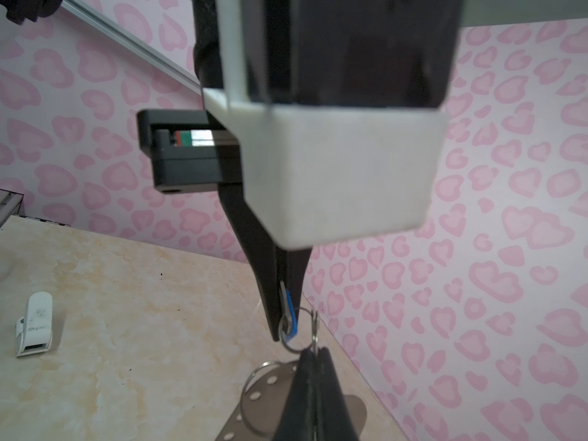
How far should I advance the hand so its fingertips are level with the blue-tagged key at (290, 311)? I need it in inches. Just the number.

1.0

